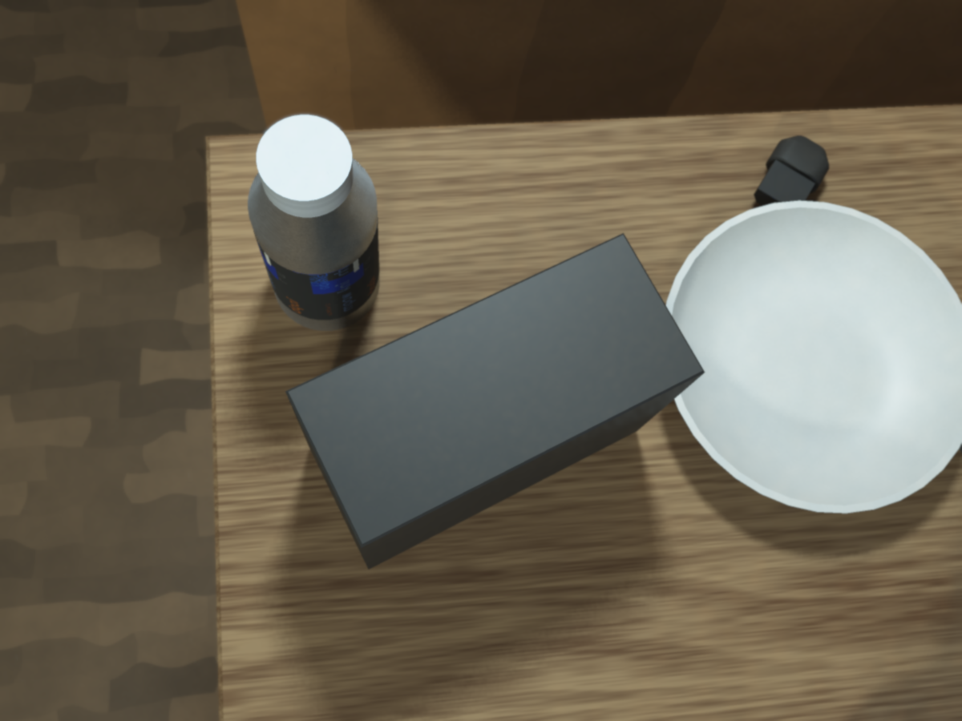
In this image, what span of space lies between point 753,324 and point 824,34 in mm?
461

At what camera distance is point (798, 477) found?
0.409 metres

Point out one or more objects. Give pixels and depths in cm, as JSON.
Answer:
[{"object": "box", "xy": [493, 397], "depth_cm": 31.9}, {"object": "bottle", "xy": [316, 223], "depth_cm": 33.2}]

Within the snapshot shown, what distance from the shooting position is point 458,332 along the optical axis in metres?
0.324

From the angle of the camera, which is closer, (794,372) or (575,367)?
(575,367)

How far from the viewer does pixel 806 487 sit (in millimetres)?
405

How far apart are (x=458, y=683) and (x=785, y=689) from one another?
5.11 inches

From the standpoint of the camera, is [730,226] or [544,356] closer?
[544,356]

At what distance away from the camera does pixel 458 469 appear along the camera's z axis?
31.2 centimetres

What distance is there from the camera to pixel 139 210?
1.281m

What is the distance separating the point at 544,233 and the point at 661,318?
0.122m

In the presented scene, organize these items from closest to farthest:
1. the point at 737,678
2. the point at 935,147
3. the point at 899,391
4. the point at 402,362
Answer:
the point at 402,362 → the point at 737,678 → the point at 899,391 → the point at 935,147

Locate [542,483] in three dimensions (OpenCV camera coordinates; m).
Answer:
(0.025, 0.050, 0.412)

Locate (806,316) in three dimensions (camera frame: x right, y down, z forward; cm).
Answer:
(14.2, -1.9, 43.7)

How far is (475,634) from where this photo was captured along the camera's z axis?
15.49 inches

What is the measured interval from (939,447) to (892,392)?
0.106ft

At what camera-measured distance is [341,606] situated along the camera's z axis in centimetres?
39.2

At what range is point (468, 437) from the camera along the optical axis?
31.5 centimetres
